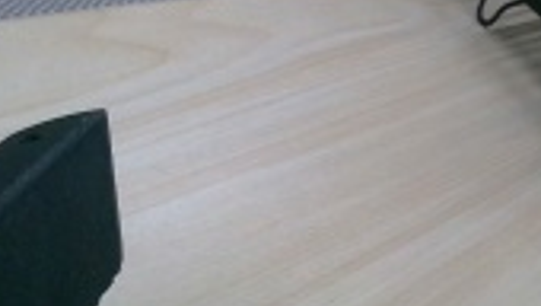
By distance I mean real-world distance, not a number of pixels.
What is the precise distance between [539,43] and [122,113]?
0.213 metres

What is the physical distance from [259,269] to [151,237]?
27 mm

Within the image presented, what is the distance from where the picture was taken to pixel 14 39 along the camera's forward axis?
0.651ft

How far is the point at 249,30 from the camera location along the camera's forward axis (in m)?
0.239

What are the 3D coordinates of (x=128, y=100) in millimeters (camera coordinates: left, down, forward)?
(38, -15, 198)

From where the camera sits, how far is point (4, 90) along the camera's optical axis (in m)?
0.185

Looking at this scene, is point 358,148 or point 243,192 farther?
point 358,148

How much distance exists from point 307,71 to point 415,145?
1.75 inches

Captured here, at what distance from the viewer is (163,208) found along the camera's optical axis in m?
0.179

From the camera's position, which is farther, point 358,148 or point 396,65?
point 396,65

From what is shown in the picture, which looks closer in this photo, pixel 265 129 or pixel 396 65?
pixel 265 129

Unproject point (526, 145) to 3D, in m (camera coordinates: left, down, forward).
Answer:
(-0.098, -0.003, 0.256)

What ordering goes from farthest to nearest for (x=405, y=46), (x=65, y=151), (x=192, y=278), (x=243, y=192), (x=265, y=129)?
(x=405, y=46), (x=265, y=129), (x=243, y=192), (x=192, y=278), (x=65, y=151)

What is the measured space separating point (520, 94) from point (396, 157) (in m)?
0.089

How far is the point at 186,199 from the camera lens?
18.3 cm

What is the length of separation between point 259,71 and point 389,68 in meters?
0.057

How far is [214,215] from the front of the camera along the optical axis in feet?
0.599

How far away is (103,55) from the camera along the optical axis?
8.12 inches

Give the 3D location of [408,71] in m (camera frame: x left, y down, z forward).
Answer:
(-0.053, -0.031, 0.259)

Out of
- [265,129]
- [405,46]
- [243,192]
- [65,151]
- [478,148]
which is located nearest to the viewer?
[65,151]

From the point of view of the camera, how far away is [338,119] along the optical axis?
0.741 ft

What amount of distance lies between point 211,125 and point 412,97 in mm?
83

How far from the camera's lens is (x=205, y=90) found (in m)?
0.212
